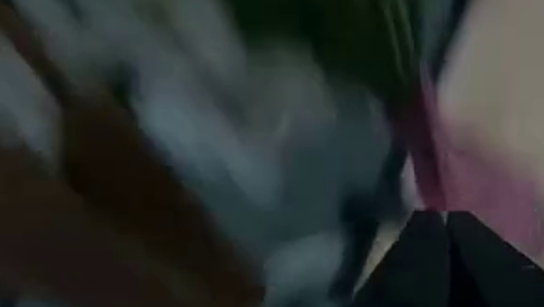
<question>Pixel [411, 287] is how far from the camera?</question>
<answer>72 mm</answer>
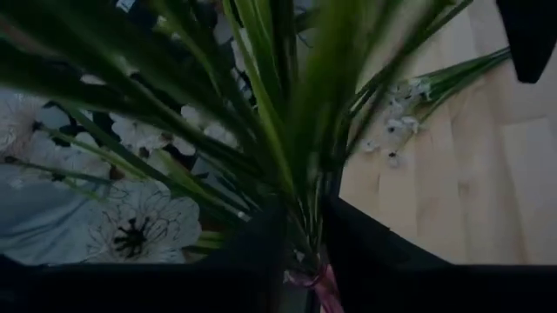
<question>Pixel [466, 263] is how far from the camera?</question>
<answer>280 mm</answer>
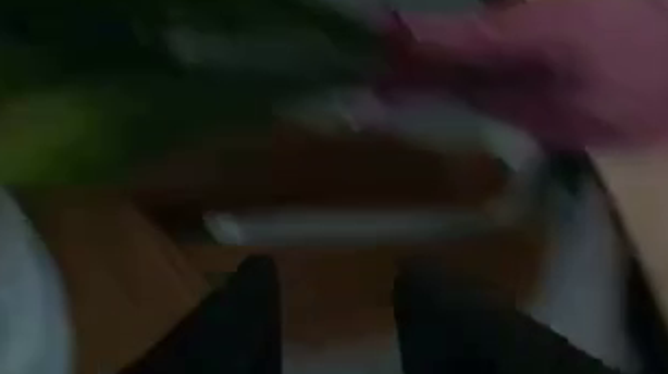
<question>Pixel [586, 161] is how far from the camera?</question>
<answer>317 mm</answer>
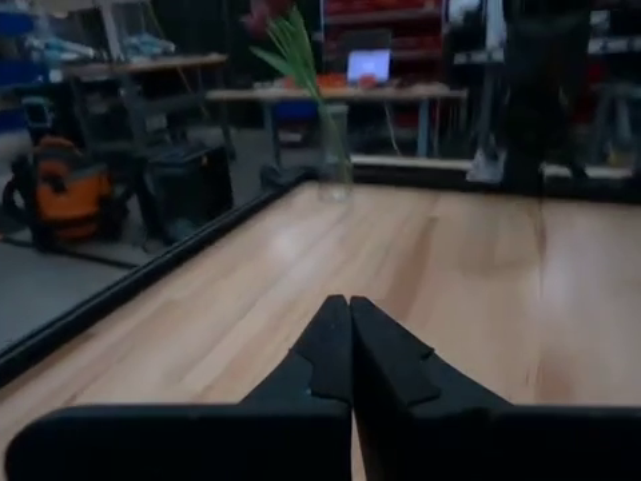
<question>Pixel [42, 198] is how far from the camera?</question>
<answer>2499 mm</answer>
